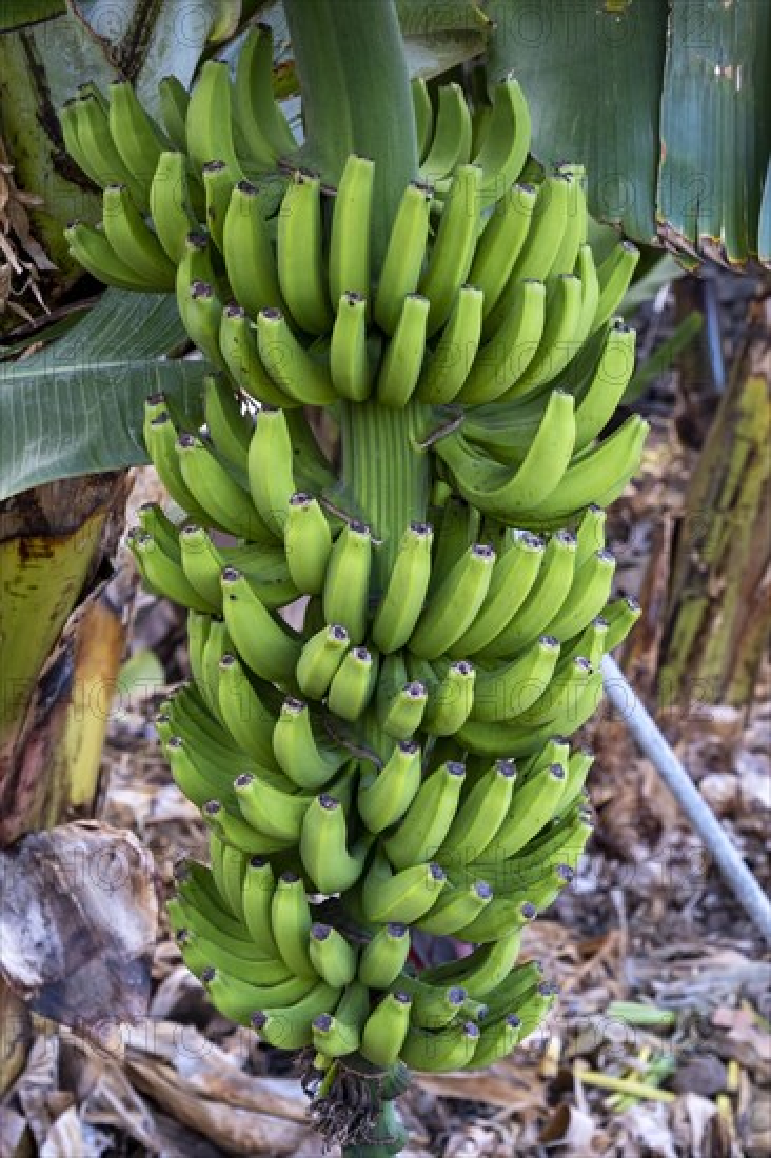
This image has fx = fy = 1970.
Figure out the length of the banana bunch at pixel 373,577.
Maybe 0.93m.
Planning a pinch grasp on the banana stem at pixel 384,472: how wide is it?
Something like 0.08m.
What width must the gripper clear to close on the green banana at pixel 453,245?
About 0.03m across.
Grasp planning: width of the banana bunch at pixel 373,577?
0.41m or so.
Give the depth of the banana bunch at pixel 373,577 relative to the camera.
Estimated at 1.75m.
